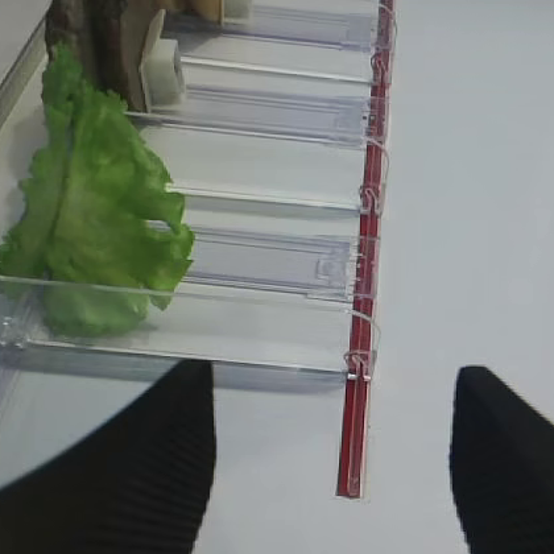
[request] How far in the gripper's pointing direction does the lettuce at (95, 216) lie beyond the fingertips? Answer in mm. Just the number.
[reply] 180
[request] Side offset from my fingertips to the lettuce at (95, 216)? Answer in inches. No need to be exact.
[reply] 4 left
